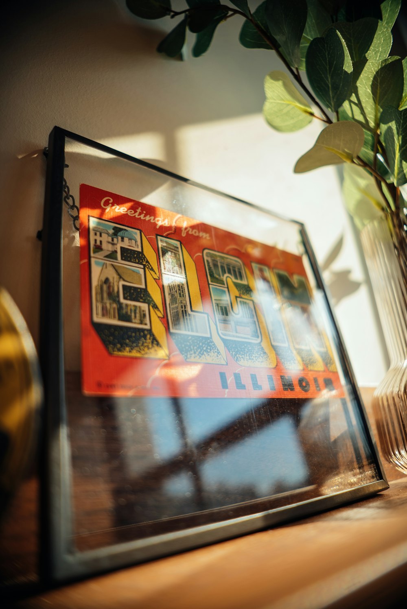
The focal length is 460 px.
Measured in 3D, the distance from the spot at (180, 273) to the framed picture at (184, 367) is 5.2 centimetres.
Measured in 3D, the distance from the metal chain at (71, 204) to the spot at (132, 330) is 6.6 centimetres.
Measured in 3D, the distance from the vintage postcard at (193, 308) to the black metal frame at (55, 410) is 8.8 centimetres.
Measured in 3D, the distance from the spot at (95, 350) to the spot at (343, 90) is 19.2 centimetres.
The z-distance from the camera to the black metal frame is 16.5 centimetres.
The picture puts the spot at (95, 350) at a depth of 18.6 centimetres.
The vintage postcard sits 22.9 centimetres from the camera.
Looking through the camera, the spot at (132, 330) is about 20.1 centimetres away.
